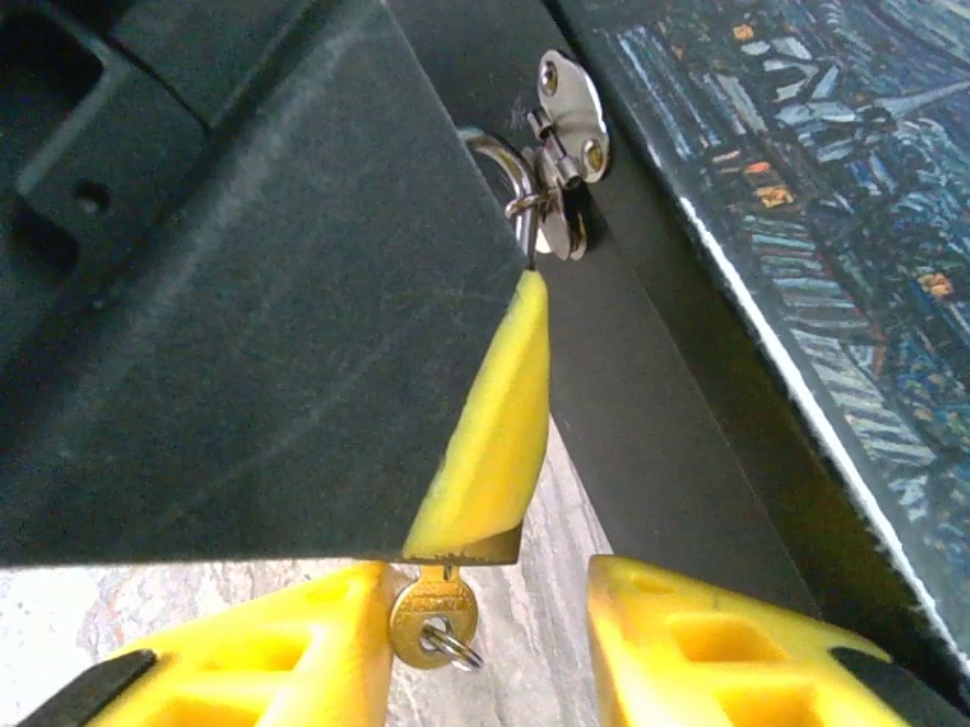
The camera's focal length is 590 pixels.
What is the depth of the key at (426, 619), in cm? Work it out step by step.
Actual span ≈ 1.4 cm
Endpoints: (390, 622), (478, 617)
Span in pixels = √((478 - 390)² + (622 - 617)²) = 88 px
Distance from the camera = focal length × actual span / span in pixels = 590 × 1.4 / 88 = 9.4 cm
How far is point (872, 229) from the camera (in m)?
0.084
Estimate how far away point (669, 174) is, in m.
0.086
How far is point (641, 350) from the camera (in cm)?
11.0
